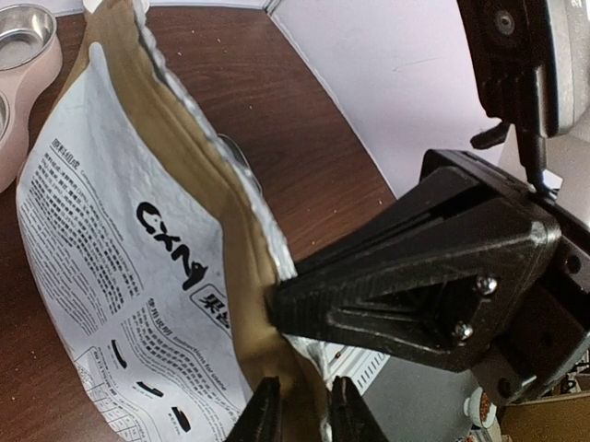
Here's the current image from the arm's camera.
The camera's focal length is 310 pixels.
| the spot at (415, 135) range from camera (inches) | 26.4 |
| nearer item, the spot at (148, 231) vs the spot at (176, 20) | spot at (148, 231) |
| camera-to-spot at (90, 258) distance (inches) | 6.0 |
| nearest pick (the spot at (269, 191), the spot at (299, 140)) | spot at (269, 191) |
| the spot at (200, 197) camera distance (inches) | 3.9 |
